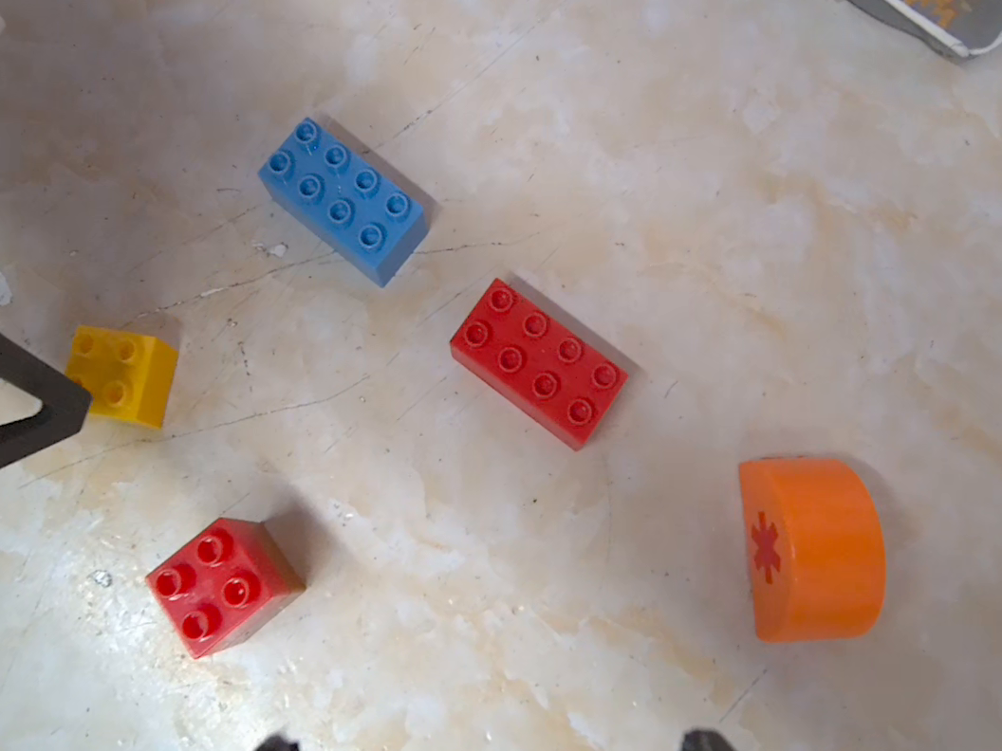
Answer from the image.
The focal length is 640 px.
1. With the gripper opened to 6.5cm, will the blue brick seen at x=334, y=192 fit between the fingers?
Yep.
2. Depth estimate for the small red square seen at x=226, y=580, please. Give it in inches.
8.3in from the camera.
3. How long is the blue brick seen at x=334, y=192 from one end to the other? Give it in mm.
Approximately 66mm.
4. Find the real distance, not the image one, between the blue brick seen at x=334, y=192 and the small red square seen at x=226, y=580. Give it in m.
Best guess: 0.148m.
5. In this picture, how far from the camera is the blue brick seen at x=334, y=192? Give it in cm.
The blue brick seen at x=334, y=192 sits about 26.1cm away.
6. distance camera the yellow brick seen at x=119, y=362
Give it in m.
I'd estimate 0.249m.
